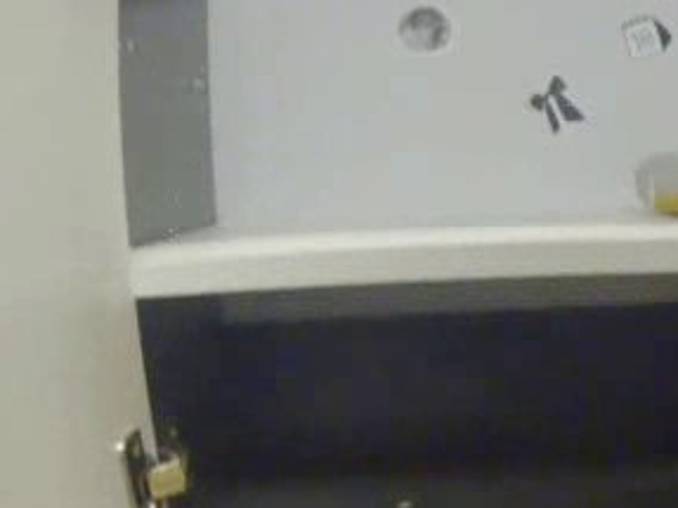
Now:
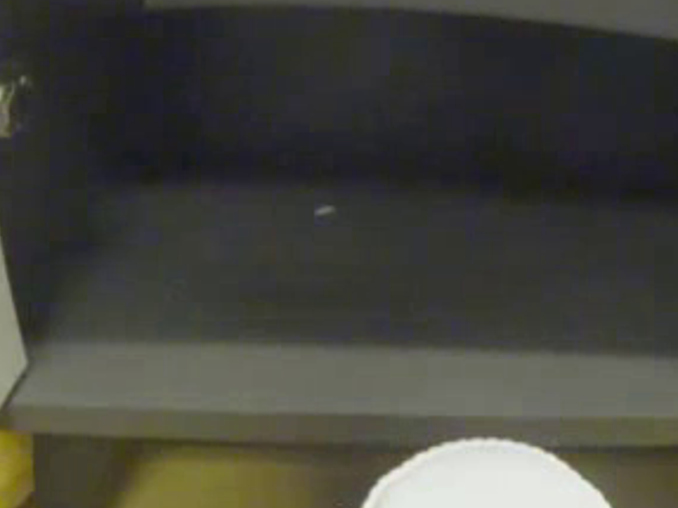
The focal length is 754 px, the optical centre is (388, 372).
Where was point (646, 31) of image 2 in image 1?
[648, 302]
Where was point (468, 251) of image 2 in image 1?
out of view
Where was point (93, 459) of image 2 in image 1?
out of view
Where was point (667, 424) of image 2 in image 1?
out of view
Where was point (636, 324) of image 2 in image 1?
out of view
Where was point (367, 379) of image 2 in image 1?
out of view
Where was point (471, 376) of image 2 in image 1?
out of view
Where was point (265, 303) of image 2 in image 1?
out of view
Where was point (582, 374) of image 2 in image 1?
out of view
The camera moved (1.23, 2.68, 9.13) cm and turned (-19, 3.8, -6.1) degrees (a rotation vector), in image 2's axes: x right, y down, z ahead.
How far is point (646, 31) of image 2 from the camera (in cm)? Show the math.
Same point in image 1: (648, 302)
Lens distortion: too large to triangulate
Estimated depth: about 39.8 cm
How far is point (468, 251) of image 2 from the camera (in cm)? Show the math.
Same point in image 1: out of view, so can't triangulate
Estimated depth: about 34.4 cm
